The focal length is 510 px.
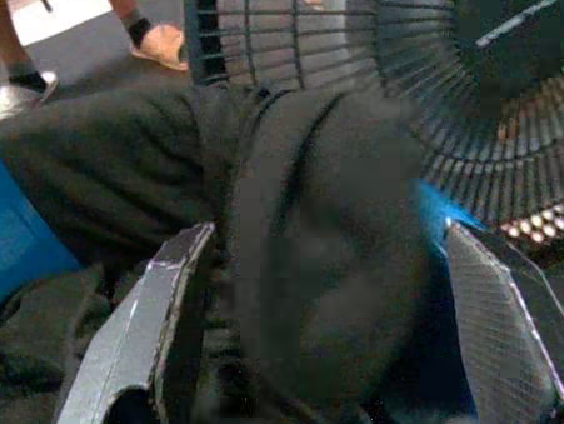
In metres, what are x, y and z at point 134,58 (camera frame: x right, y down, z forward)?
(-0.383, -0.398, 1.282)

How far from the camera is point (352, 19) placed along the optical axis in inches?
10.52

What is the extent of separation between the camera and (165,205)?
24.6cm

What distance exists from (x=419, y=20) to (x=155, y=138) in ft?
0.512

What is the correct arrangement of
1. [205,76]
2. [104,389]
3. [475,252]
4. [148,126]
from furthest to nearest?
[205,76] > [148,126] > [475,252] > [104,389]

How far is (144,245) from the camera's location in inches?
10.37

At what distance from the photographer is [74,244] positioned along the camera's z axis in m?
0.271

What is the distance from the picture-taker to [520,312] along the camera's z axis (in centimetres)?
8.1

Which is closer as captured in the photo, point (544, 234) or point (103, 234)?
point (103, 234)

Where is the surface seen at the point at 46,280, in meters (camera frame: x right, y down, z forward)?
(-0.127, 0.037, 0.274)

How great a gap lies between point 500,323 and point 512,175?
25.7 cm

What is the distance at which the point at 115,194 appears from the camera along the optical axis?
0.810ft

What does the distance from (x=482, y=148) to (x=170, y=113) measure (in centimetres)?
19.0

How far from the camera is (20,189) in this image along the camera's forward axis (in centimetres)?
24.9

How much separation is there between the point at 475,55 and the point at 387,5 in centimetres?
5.9

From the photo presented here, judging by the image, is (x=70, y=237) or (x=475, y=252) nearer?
(x=475, y=252)

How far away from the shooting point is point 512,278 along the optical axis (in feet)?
0.285
